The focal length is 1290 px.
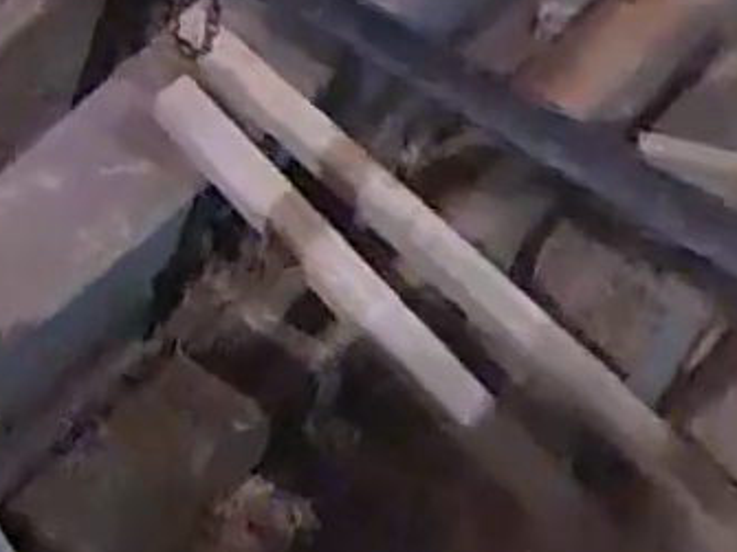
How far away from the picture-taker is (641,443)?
1.361 m

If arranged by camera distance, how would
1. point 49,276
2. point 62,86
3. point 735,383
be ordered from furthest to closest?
point 735,383 → point 49,276 → point 62,86

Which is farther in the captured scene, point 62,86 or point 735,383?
point 735,383

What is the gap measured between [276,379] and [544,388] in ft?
0.944

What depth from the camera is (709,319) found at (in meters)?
1.565

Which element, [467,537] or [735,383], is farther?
[735,383]

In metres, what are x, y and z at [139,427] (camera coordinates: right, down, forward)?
(-0.246, 0.163, 1.380)

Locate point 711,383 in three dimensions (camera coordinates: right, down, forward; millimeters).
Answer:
(412, 129, 1567)

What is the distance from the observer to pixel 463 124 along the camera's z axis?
162.7cm

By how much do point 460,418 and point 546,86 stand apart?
73.1 centimetres

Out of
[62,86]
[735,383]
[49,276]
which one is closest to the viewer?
[62,86]

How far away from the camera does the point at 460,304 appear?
4.545 ft

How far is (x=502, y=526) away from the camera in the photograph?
1.368m

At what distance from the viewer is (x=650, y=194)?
1.628 metres

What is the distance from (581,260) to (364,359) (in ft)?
1.215

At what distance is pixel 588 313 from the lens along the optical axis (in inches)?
63.65

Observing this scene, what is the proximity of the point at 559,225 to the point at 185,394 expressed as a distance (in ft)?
1.705

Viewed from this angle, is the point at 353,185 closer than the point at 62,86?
No

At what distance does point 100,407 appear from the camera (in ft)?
4.494

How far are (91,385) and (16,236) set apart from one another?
6.99 inches

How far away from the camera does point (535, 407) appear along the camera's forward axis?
4.522ft

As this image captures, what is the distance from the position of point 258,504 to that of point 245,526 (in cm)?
2.7

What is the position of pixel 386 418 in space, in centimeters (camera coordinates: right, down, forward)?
(1.9, 15.3, 138.7)
